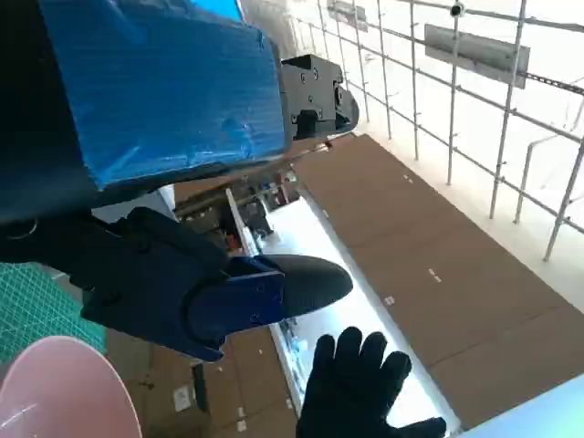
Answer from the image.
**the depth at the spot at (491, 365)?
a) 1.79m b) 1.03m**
a)

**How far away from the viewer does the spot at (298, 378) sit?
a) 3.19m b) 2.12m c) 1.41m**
b)

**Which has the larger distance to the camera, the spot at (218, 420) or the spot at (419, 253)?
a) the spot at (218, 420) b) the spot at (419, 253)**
b)

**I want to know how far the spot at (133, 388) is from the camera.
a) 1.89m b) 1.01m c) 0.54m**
a)

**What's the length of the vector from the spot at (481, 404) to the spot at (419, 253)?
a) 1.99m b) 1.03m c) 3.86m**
b)

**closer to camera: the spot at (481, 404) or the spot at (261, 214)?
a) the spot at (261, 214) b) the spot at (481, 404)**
b)

